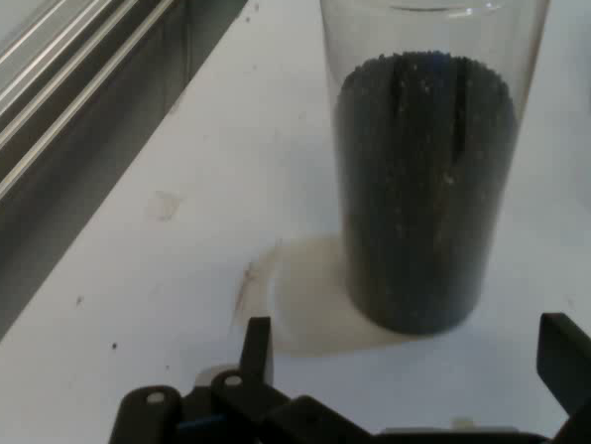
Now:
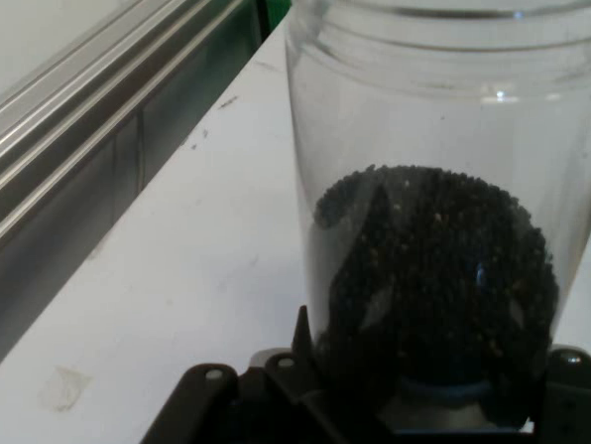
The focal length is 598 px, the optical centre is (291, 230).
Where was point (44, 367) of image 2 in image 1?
[145, 191]
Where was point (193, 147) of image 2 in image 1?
[247, 21]
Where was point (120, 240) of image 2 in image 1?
[192, 100]
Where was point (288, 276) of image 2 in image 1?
[330, 126]
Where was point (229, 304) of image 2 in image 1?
[283, 147]
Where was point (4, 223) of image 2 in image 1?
[86, 92]
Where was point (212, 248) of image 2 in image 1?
[268, 105]
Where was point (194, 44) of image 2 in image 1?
out of view
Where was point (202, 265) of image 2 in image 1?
[260, 118]
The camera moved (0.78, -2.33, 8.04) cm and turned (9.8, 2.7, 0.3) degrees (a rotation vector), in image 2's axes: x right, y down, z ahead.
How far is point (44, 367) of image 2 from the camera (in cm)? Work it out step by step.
In image 1: (145, 191)
Lens distortion: small
Without the rotation = (145, 191) rotated by (-9.8, -2.7, -0.3) degrees = (114, 295)
Disparity in y = 295 − 367 = -72 px
Pixels from centre = 295 − 230 = 65 px
Depth = (focal length × move down − pixels from centre × move ahead) / disparity = (598 × (-2.33) − 65 × 8.04) / (-72) = (-1393.34 − 522.6) / (-72) = -1915.94 / (-72) = 26.6 cm
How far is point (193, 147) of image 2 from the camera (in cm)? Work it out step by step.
In image 1: (247, 21)
Lens distortion: small
Without the rotation = (247, 21) rotated by (-9.8, -2.7, -0.3) degrees = (220, 130)
Disparity in x = 220 − 193 = 27 px
Pixels from centre = 220 − 291 = -71 px
Depth = (focal length × move right − pixels from centre × move ahead) / disparity = (598 × 0.78 − (-71) × 8.04) / 27 = (466.44 − (-570.84)) / 27 = 1037.28 / 27 = 38.4 cm
